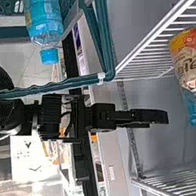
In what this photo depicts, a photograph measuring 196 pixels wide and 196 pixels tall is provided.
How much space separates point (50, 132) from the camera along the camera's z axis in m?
0.341

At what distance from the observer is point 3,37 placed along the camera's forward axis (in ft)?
1.134

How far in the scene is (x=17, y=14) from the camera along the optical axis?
339 millimetres

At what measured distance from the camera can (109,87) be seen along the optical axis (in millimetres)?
648

